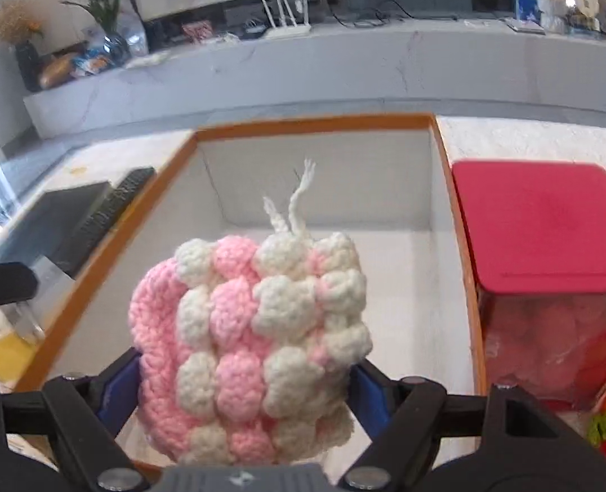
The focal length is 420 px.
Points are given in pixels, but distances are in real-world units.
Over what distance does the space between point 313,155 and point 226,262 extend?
0.26m

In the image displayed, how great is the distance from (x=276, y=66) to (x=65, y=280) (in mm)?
1488

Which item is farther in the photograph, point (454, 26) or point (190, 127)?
point (190, 127)

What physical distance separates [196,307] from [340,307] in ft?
0.12

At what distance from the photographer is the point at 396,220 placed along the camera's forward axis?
0.38 meters

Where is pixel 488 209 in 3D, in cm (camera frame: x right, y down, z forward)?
(10.2, -2.0, 21.5)

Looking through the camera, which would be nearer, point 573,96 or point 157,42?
point 573,96

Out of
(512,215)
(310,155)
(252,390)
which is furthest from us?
(310,155)

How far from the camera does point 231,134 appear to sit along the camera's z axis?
35.2 centimetres

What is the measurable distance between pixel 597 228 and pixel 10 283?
283 millimetres

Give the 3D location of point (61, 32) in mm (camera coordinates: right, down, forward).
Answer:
(-1293, -1210, 1838)

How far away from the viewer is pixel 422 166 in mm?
342

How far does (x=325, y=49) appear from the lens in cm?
154.1

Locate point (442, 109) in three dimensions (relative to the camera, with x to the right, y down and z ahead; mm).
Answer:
(547, -521, 1504)

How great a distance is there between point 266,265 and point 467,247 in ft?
0.43

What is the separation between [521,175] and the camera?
0.773 ft

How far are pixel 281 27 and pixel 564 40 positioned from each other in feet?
3.90

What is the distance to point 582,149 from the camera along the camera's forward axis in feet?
1.49

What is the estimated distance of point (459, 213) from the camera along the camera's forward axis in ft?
0.72

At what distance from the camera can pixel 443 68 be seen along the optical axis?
4.886 ft

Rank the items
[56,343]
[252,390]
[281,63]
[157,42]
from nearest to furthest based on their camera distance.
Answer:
[252,390] → [56,343] → [281,63] → [157,42]

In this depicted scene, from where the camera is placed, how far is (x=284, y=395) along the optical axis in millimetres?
100

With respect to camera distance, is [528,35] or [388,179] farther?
[528,35]
